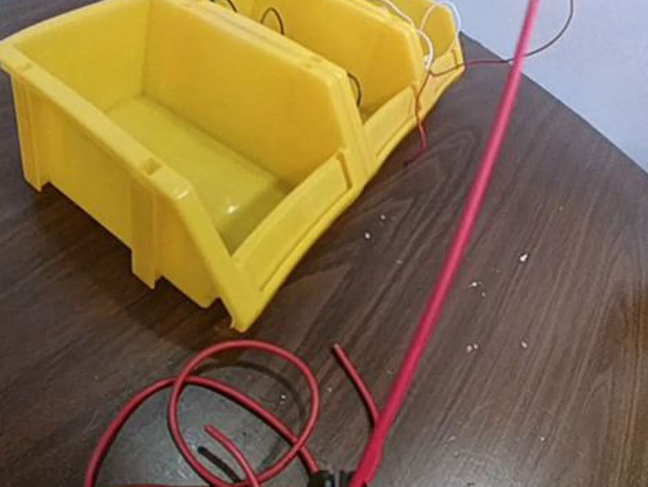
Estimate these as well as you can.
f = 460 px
How far back from the lens is the spot at (x=294, y=48) in metres?
Answer:
0.238
What is the depth value of the spot at (x=13, y=242) in metres?
Answer:
0.202
Distance of the spot at (x=327, y=72) from the lens in metres?
Answer:
0.233
Distance of the spot at (x=306, y=66) from the lens in metres?
Answer:
0.233
What's the distance between the spot at (x=306, y=66) and the spot at (x=372, y=186) in metres?
Answer:
0.104
How far is the spot at (x=141, y=210) away from the spot at (x=7, y=29) in metres?
Answer:
0.298
